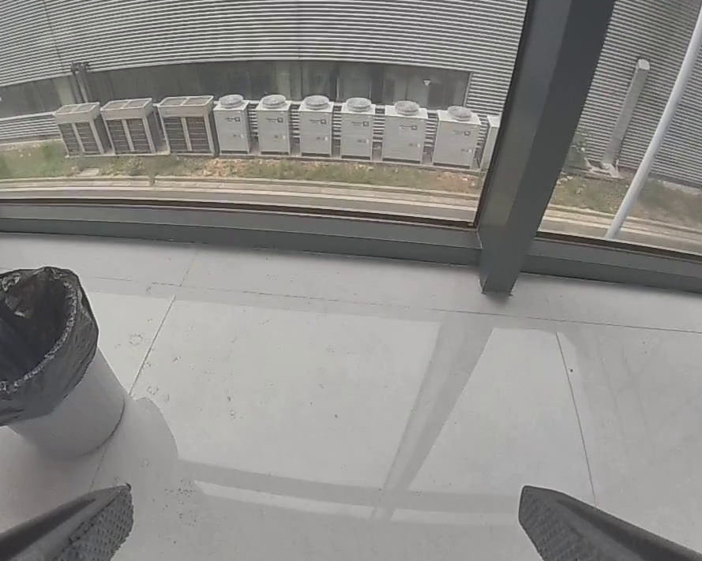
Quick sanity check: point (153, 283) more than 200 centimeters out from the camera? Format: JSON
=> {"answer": false}
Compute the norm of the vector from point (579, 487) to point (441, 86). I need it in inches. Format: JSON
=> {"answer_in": 29.2}
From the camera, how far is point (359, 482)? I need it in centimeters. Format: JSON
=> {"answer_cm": 57.6}
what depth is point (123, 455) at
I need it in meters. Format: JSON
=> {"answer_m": 0.573}
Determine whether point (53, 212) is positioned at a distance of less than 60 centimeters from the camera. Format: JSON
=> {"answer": false}
